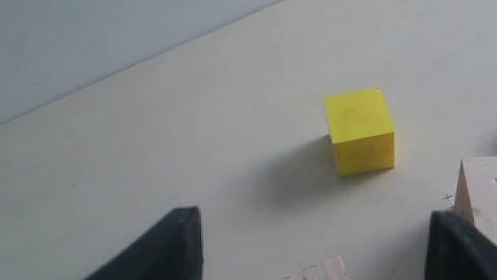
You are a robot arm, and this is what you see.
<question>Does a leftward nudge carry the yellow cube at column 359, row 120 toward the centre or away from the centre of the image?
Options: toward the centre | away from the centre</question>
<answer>toward the centre</answer>
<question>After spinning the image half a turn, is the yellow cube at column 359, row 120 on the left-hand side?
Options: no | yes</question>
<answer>yes</answer>
